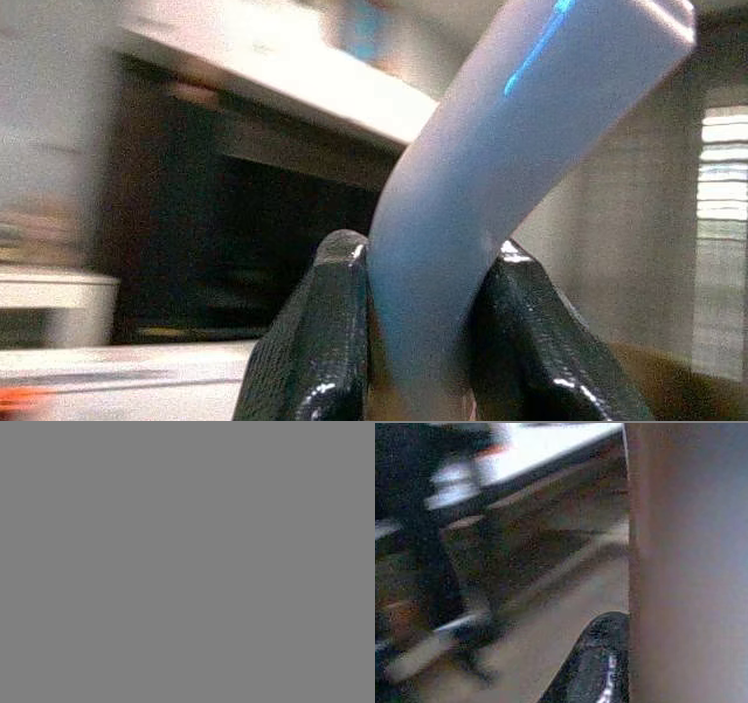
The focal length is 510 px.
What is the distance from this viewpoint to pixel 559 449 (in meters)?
0.668

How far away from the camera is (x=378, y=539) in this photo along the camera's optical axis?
491 millimetres

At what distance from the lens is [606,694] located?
0.067 meters

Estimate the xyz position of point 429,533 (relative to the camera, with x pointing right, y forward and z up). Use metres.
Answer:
(-0.115, 0.484, 0.025)

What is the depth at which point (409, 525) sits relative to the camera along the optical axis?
47.7 centimetres

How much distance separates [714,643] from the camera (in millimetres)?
54

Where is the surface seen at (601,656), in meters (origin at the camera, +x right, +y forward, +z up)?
(0.006, 0.072, -0.013)

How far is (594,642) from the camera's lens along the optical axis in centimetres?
7.5

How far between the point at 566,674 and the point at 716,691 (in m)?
0.025

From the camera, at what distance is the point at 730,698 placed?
55 mm

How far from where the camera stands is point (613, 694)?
0.066 m

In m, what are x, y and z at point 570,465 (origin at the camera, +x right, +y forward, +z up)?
(0.013, 0.667, 0.124)

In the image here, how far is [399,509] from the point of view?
18.52 inches

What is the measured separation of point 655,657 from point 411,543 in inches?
17.68
